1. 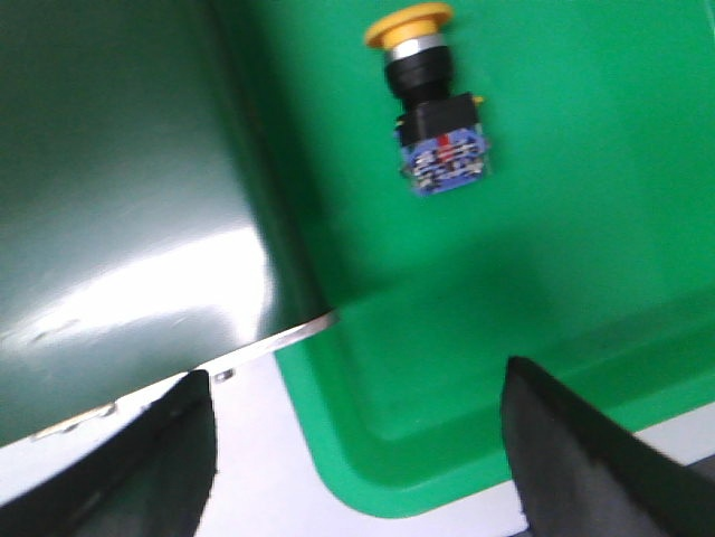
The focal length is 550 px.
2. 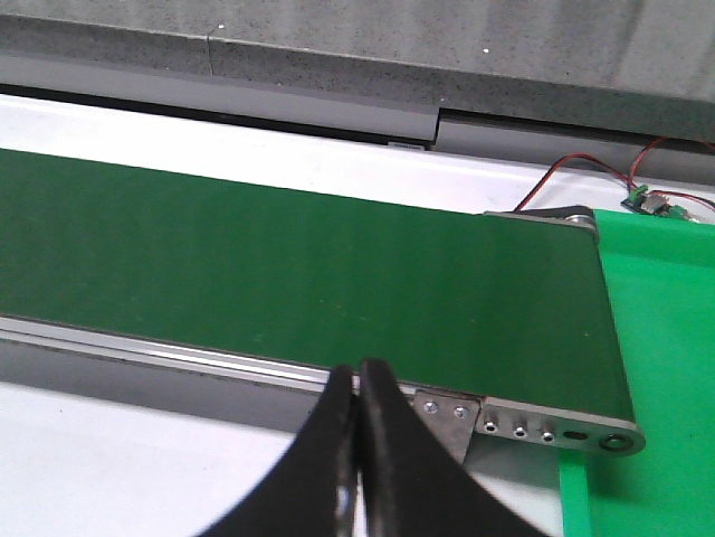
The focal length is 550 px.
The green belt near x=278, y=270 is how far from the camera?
Around 13.5 inches

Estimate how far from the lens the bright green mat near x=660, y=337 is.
Around 15.6 inches

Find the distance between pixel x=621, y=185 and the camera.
Around 21.0 inches

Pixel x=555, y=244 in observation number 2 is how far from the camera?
Around 14.5 inches

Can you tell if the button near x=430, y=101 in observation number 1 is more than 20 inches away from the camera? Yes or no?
No

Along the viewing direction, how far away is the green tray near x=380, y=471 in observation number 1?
Around 9.7 inches

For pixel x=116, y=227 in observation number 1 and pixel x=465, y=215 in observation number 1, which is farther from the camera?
Pixel x=465, y=215 in observation number 1

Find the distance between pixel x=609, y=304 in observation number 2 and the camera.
Around 13.0 inches

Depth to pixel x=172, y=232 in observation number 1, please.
Around 7.8 inches

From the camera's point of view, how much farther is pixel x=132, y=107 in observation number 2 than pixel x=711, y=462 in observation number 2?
Around 10.8 inches

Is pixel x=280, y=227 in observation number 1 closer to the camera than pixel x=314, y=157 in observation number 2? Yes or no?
Yes

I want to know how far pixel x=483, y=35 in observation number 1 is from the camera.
Around 10.3 inches

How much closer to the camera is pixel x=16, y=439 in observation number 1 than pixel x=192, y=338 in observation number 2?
4.1 inches

